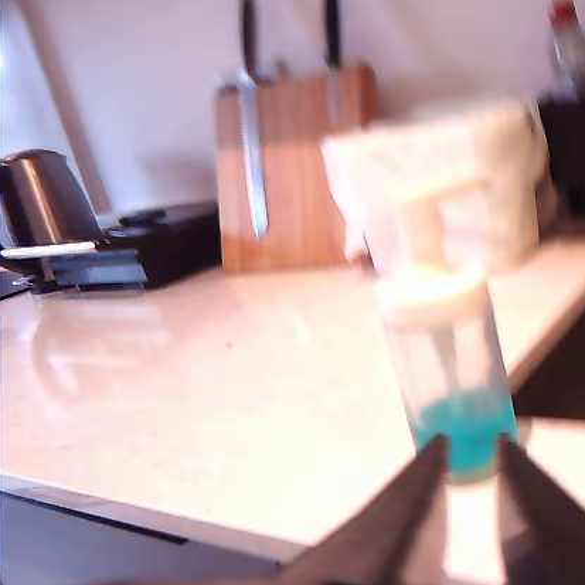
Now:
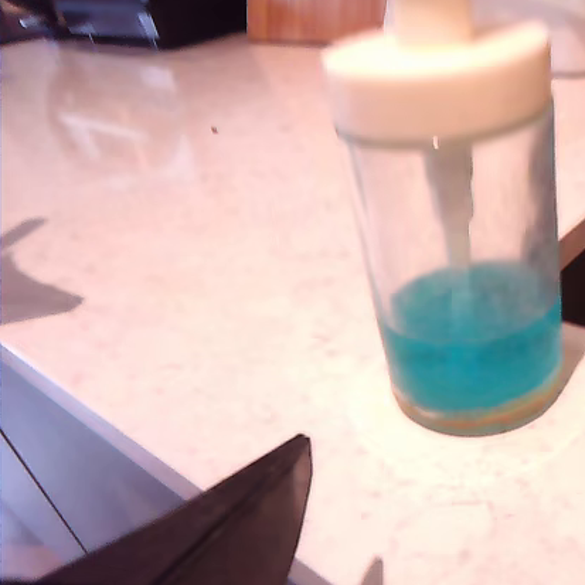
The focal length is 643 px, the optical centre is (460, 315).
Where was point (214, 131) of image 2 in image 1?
[228, 346]
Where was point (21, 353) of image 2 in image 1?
[149, 508]
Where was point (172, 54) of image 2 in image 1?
[156, 292]
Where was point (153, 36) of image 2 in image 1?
[142, 279]
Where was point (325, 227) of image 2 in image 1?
[338, 397]
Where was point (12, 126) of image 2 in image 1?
[42, 365]
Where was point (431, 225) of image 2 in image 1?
[437, 369]
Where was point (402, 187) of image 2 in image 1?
[421, 351]
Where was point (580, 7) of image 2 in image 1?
[487, 228]
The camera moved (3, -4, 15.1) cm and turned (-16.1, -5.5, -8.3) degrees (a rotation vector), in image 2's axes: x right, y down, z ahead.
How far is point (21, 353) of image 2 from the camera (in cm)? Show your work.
Match in image 1: (149, 508)
Lens distortion: small
Corrected for the turn = (149, 508) rotated by (16.1, 5.5, 8.3) degrees = (221, 280)
Disparity in x = 221 - 21 = 200 px
Pixels from centre = 221 - 460 = -239 px
Depth = (focal length · move right - pixels from centre · move ahead) / disparity = (643 · 3 - (-239) · 15.1) / 200 = (1929 - (-3608.9)) / 200 = 5537.9 / 200 = 27.7 cm
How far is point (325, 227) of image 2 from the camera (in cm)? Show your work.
Match in image 1: (338, 397)
Lens distortion: small
Corrected for the turn = (338, 397) rotated by (16.1, 5.5, 8.3) degrees = (403, 202)
Disparity in x = 403 - 325 = 78 px
Pixels from centre = 403 - 460 = -57 px
Depth = (focal length · move right - pixels from centre · move ahead) / disparity = (643 · 3 - (-57) · 15.1) / 78 = (1929 - (-860.7)) / 78 = 2789.7 / 78 = 35.8 cm
